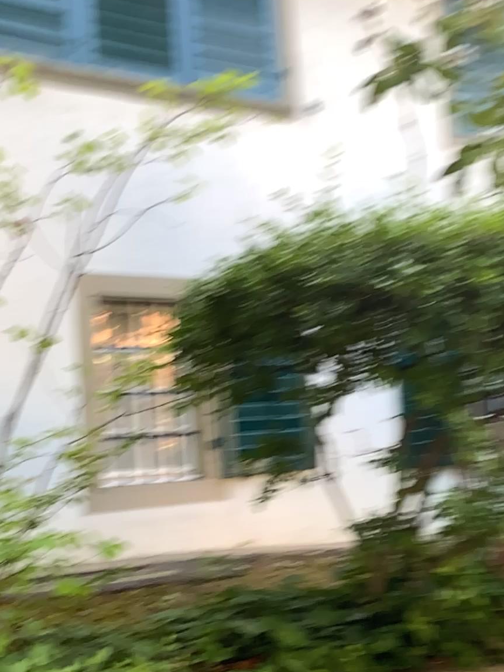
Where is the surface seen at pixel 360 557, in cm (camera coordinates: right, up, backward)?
(36, -74, -308)

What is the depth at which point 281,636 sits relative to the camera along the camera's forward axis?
308 cm

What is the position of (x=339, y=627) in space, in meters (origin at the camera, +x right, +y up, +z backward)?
(0.30, -1.01, -3.16)

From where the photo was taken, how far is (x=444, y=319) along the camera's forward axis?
252 cm

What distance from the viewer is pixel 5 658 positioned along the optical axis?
2.73 metres

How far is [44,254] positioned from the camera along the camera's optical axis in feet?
10.3

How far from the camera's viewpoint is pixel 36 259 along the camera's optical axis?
10.2 feet

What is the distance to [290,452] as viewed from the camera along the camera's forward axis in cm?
345

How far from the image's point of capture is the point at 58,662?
9.27 ft

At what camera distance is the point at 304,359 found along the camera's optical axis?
2844mm

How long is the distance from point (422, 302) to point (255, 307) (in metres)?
0.54

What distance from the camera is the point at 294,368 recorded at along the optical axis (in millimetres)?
2891

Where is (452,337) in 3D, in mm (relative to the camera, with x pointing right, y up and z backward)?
(552, -5, -2540)
